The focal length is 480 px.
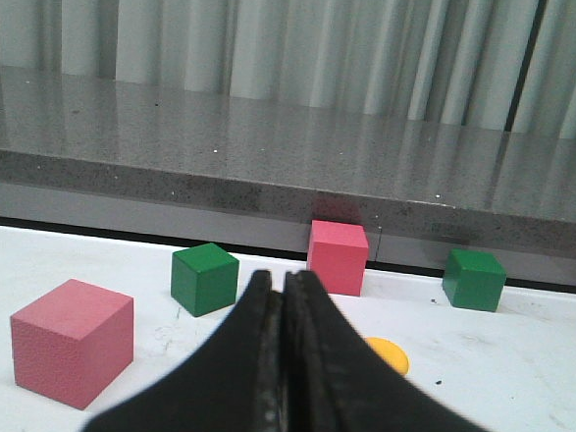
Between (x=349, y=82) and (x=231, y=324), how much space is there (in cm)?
114.1

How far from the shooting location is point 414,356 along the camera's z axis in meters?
0.445

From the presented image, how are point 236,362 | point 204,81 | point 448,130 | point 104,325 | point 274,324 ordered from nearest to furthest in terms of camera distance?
point 236,362 < point 274,324 < point 104,325 < point 448,130 < point 204,81

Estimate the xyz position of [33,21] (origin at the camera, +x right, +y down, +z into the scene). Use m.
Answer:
(-0.593, -0.455, 1.116)

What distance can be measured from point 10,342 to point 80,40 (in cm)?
91.7

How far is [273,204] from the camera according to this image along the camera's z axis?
1.871 ft

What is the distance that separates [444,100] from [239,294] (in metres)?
0.865

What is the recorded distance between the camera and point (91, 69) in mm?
1146

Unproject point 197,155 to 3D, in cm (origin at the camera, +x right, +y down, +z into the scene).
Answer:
(-11.9, -8.0, 63.1)

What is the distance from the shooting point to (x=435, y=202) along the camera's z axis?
0.567 metres

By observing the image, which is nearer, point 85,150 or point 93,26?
point 85,150

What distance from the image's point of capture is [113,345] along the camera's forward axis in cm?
36.1

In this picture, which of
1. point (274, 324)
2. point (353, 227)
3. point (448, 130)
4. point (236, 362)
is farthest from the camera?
point (448, 130)

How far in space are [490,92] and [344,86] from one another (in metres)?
0.342

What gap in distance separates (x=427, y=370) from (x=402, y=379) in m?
0.386

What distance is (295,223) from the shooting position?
583 millimetres

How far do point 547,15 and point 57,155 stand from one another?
1.053m

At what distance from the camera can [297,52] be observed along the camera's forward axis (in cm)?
114.0

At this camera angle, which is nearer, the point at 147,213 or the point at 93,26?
the point at 147,213

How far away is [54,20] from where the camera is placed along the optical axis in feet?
3.695

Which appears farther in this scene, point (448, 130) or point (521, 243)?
point (448, 130)

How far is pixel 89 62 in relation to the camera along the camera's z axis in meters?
1.139

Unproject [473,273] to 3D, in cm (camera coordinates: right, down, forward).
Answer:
(19.8, 6.1, 51.9)
